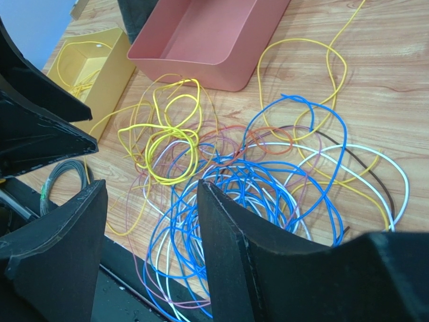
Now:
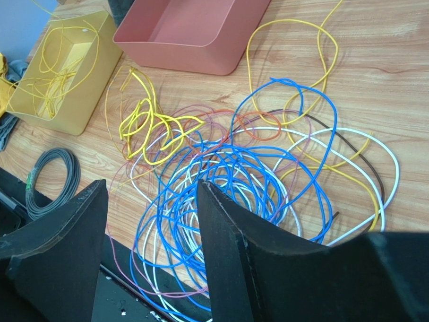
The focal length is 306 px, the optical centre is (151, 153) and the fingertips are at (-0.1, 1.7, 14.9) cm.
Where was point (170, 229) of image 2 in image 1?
[183, 241]
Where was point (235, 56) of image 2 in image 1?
[246, 73]
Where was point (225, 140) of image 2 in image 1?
[236, 154]
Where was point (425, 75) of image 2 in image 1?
out of view
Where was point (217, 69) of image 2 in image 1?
[228, 85]
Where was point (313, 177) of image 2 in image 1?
[324, 192]
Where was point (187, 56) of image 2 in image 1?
[199, 72]
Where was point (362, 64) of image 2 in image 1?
[371, 82]
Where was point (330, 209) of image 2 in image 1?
[341, 224]
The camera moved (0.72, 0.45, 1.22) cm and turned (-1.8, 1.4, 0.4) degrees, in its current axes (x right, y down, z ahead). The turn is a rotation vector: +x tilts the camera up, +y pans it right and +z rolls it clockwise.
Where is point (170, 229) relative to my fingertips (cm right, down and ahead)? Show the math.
Match in image 1: (183, 241)
Lens distortion: small
Corrected for the turn = (183, 241) rotated by (1.8, -1.4, -0.4) degrees = (176, 230)
Parallax in x = 176 - 170 = 6 px, too small to triangulate
Depth by eye ≈ 30.7 cm
Right of the camera = (x - centre x) * depth / focal length = (170 - 151) * 30.7 / 306 = 1.9 cm
Down from the camera = (y - centre y) * depth / focal length = (229 - 153) * 30.7 / 306 = 7.6 cm
From the fingertips = (right, down, depth) - fingertips = (1.9, 7.6, 30.7) - (-0.1, 1.7, 14.9) = (2.0, 5.9, 15.8) cm
Between the fingers? no
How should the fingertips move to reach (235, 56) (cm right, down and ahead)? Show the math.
Match in image 1: (246, 73)
Lens distortion: small
Corrected for the turn = (246, 73) rotated by (1.8, -1.4, -0.4) degrees = (238, 63)
Parallax in y = 63 - 56 = 7 px, too small to triangulate
Depth by eye ≈ 35.6 cm
Right of the camera = (x - centre x) * depth / focal length = (235 - 151) * 35.6 / 306 = 9.8 cm
Down from the camera = (y - centre y) * depth / focal length = (56 - 153) * 35.6 / 306 = -11.3 cm
From the fingertips = (right, down, depth) - fingertips = (9.8, -11.3, 35.6) - (-0.1, 1.7, 14.9) = (9.9, -13.0, 20.7) cm
Between the fingers? no
